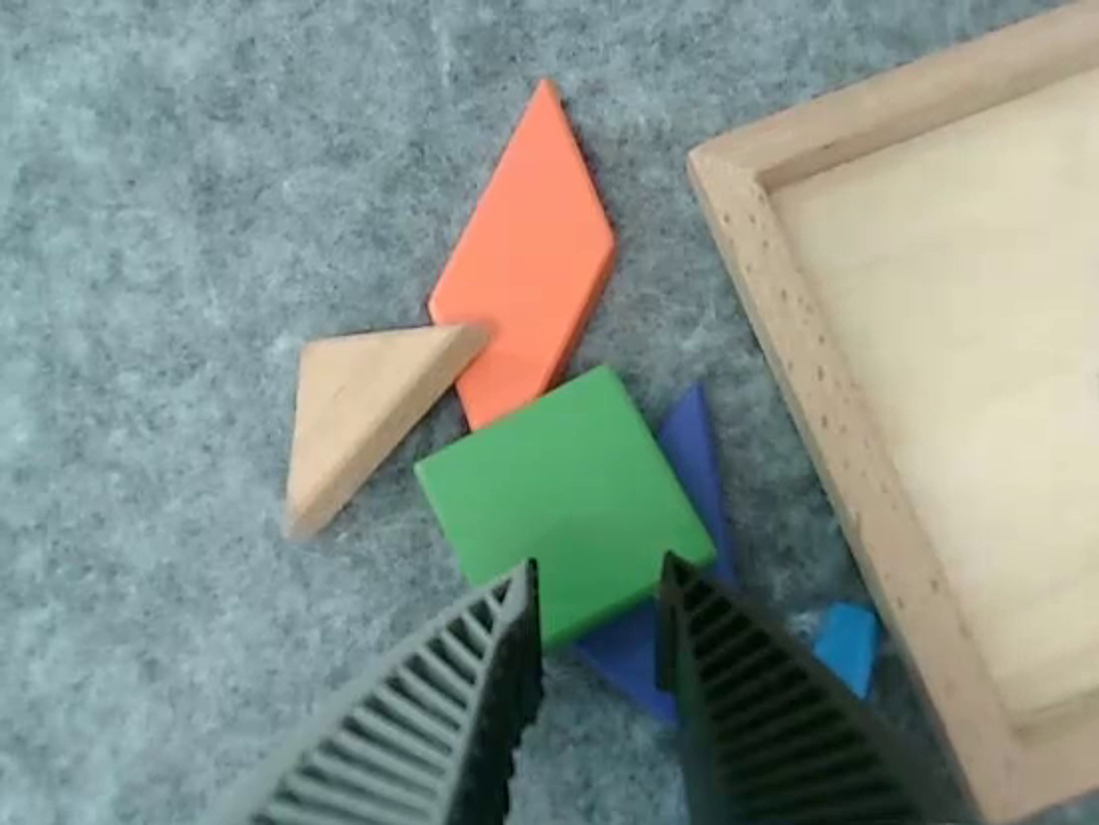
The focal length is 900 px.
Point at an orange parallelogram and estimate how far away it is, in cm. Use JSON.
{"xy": [527, 261], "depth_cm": 15.7}
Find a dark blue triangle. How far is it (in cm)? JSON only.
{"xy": [694, 454], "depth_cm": 14.7}
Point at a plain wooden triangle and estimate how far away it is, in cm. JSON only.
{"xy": [362, 408], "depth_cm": 15.3}
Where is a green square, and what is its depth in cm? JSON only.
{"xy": [561, 499], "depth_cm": 13.7}
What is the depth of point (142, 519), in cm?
15.9
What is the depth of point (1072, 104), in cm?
16.3
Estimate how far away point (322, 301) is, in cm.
16.5
